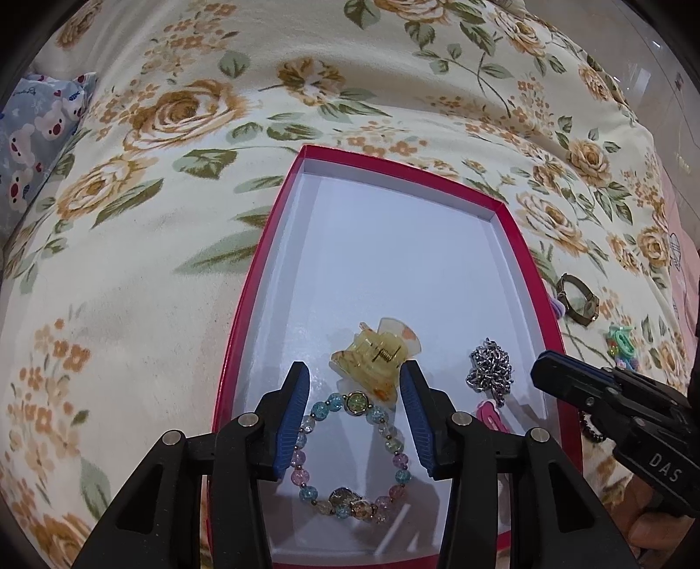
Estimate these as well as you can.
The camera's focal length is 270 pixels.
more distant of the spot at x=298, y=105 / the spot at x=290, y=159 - the spot at x=298, y=105
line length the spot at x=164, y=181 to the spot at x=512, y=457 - 34.0cm
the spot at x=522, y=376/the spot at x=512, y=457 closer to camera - the spot at x=512, y=457
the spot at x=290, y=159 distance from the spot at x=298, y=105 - 13.0cm
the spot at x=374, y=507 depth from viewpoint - 10.3cm
